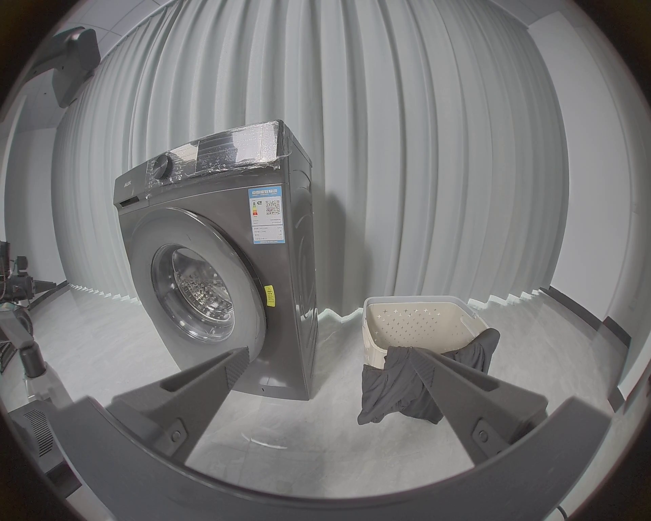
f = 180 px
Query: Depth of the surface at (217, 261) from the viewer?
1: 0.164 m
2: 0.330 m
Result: 2
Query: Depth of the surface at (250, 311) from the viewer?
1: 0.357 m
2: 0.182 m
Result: 1
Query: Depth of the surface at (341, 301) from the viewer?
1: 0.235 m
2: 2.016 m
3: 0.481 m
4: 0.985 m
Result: 4
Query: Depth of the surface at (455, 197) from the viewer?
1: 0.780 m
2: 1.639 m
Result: 1
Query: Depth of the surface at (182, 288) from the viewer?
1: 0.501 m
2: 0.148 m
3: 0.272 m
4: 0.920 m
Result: 1
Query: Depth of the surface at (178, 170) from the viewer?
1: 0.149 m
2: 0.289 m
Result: 2
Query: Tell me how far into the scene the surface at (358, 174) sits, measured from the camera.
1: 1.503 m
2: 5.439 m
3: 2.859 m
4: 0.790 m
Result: 4
